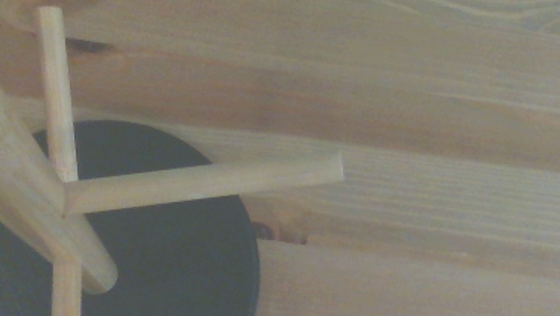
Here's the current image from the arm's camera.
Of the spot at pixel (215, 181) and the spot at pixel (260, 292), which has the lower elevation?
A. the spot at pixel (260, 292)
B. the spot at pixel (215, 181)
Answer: A
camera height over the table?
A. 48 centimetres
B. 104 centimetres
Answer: A
